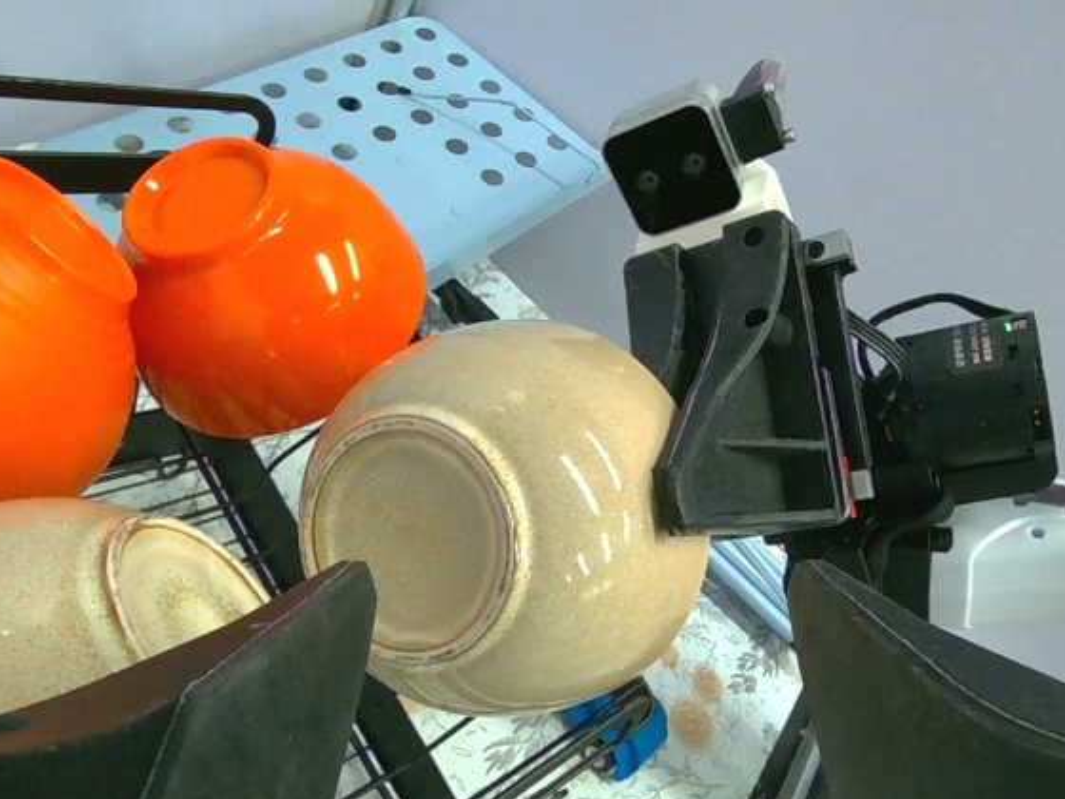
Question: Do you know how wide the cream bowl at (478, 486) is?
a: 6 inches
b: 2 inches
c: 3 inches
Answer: c

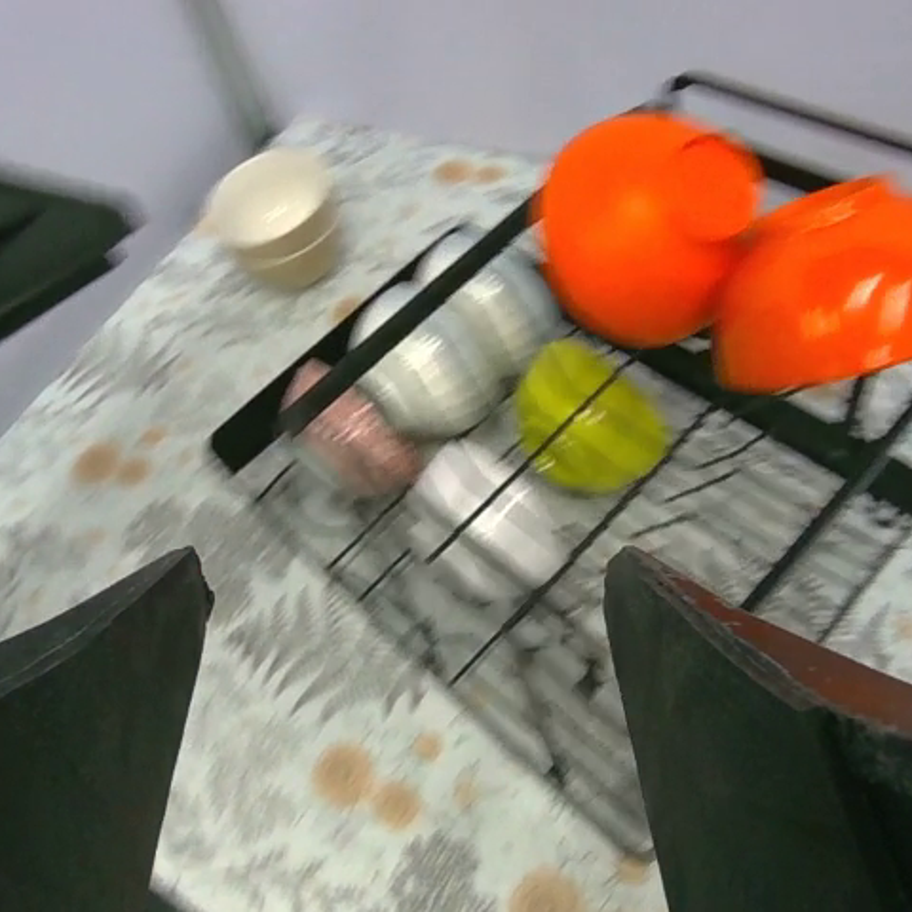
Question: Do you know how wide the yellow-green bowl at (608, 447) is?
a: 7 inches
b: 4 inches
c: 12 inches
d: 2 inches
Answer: b

